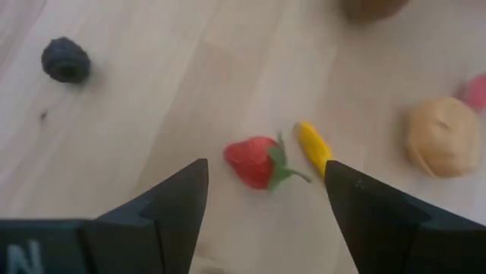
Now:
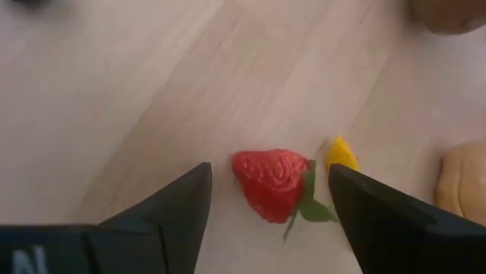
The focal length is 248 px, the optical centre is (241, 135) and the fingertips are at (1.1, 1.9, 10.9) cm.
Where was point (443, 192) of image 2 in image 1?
[411, 148]
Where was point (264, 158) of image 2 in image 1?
[245, 146]
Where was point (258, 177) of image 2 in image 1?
[243, 160]
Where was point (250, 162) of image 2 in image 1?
[236, 151]
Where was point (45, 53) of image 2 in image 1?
[92, 109]
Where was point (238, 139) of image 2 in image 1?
[229, 134]
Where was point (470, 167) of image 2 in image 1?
[423, 121]
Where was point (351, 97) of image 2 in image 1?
[311, 88]
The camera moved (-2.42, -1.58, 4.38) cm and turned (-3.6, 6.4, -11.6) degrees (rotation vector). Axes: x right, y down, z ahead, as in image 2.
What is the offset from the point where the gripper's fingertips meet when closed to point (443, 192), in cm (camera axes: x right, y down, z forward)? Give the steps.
Match in image 1: (411, 148)
Lens distortion: small
With the camera's turn undone = (411, 148) rotated by (3.6, -6.4, 11.6) degrees = (368, 161)
Disparity in x = 368 - 443 = -75 px
Pixels from centre = 368 - 241 = 127 px
Depth = (focal length × move right - pixels from centre × move ahead) / disparity = (248 × (-2.42) - 127 × 4.38) / (-75) = (-600.16 - 556.26) / (-75) = -1156.42 / (-75) = 15.4 cm
Right of the camera ≈ 12.7 cm
Down from the camera ≈ 3.7 cm
Offset = (right, down, depth) - fingertips = (12.7, 3.7, 15.4) - (1.1, 1.9, 10.9) = (11.6, 1.8, 4.5) cm
Would the fingertips close on that exact spot? no
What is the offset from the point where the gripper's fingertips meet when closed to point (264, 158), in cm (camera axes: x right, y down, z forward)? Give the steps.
Match in image 1: (245, 146)
Lens distortion: small
With the camera's turn undone = (245, 146) rotated by (3.6, -6.4, 11.6) degrees = (217, 128)
Disparity in x = 217 - 264 = -47 px
Pixels from centre = 217 - 241 = -24 px
Depth = (focal length × move right - pixels from centre × move ahead) / disparity = (248 × (-2.42) - (-24) × 4.38) / (-47) = (-600.16 - (-105.12)) / (-47) = -495.04 / (-47) = 10.5 cm
Right of the camera = (x - centre x) × depth / focal length = (264 - 241) × 10.5 / 248 = 1.0 cm
Down from the camera = (y - centre y) × depth / focal length = (158 - 135) × 10.5 / 248 = 1.0 cm
Offset = (right, down, depth) - fingertips = (1.0, 1.0, 10.5) - (1.1, 1.9, 10.9) = (-0.1, -0.9, -0.4) cm
Would the fingertips close on that exact spot? yes
